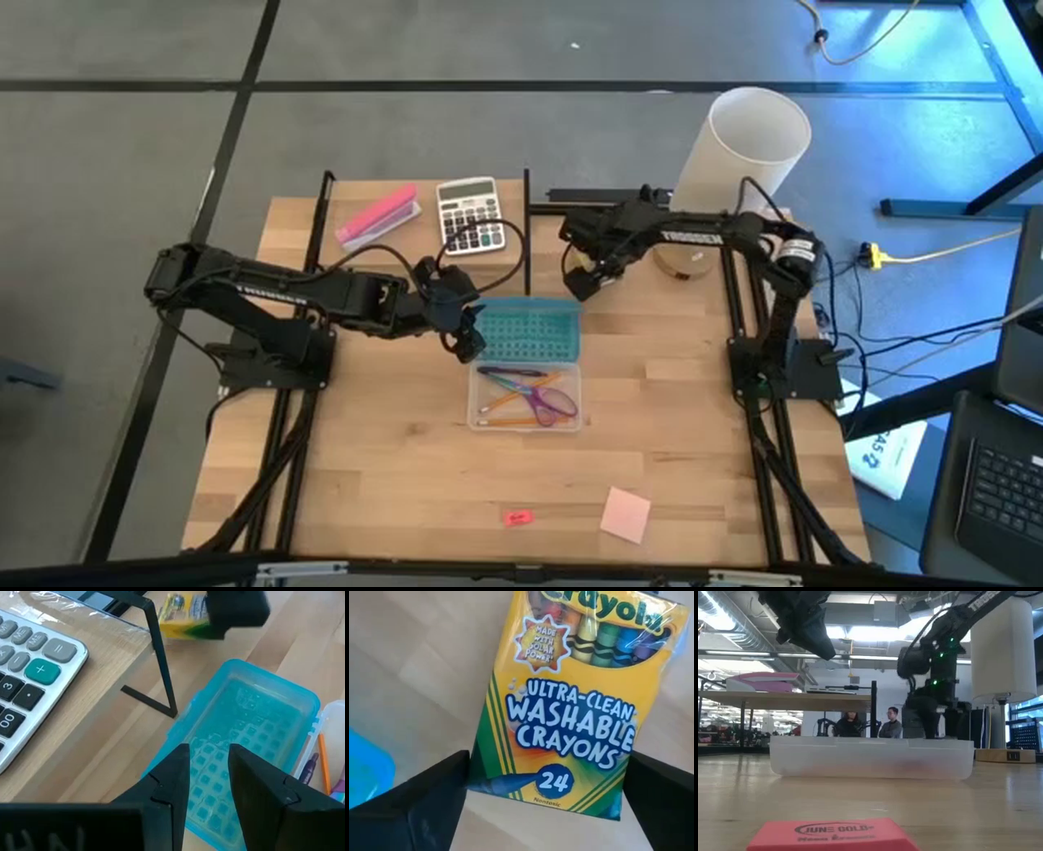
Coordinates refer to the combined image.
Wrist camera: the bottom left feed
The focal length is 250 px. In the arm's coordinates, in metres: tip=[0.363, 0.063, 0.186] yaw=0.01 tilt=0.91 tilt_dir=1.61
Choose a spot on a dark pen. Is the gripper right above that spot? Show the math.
Dark pen: at (309, 766)
Where the gripper would land: (200, 824)
Offset right in the image ~ 0.130 m
Offset up in the image ~ 0.061 m
Image right, in the arm's axes = (cos(yaw), sin(yaw)) = (cos(0.01), sin(0.01)) = (1.000, 0.010)
Image up, in the arm's axes = (-sin(yaw), cos(yaw)) = (-0.010, 1.000)
Move = offset right * image right + offset up * image up = 0.130 * (1.000, 0.010) + 0.061 * (-0.010, 1.000) = (0.129, 0.062) m
New position = tip + move = (0.363, 0.063) + (0.129, 0.062) = (0.492, 0.125) m
Distance to move = sqrt(0.129**2 + 0.062**2) = 0.143 m
Lined up (within 0.02 m)? 0.143 >= 0.02, so no
